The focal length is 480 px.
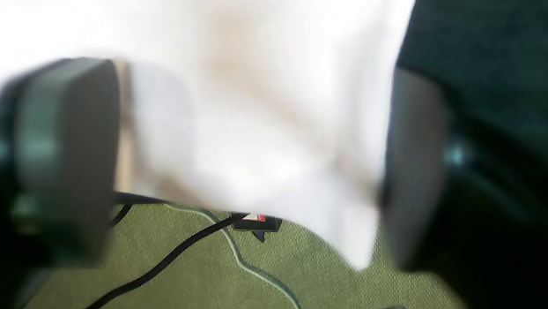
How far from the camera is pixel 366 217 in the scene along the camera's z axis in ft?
0.451

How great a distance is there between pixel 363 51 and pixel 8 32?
0.099 m

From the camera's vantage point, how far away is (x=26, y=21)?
13.0 centimetres

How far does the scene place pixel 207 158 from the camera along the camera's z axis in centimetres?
13.9

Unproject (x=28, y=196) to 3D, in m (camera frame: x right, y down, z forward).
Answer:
(-0.039, 0.007, 0.074)

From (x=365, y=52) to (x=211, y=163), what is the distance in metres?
0.053

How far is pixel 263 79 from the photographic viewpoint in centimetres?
12.5

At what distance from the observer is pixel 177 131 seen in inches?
5.38

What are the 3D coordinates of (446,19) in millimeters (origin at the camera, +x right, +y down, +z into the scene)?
(39, -30, 111)

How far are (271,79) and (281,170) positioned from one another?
0.027m

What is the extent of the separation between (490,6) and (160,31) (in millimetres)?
79

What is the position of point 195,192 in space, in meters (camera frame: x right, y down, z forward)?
(-0.024, 0.011, 0.145)

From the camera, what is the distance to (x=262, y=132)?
13.2cm

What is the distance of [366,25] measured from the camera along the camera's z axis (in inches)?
4.50

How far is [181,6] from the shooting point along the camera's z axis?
12.0 centimetres

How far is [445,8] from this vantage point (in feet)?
0.360

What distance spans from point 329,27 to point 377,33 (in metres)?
0.011

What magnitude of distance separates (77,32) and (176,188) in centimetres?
5.3
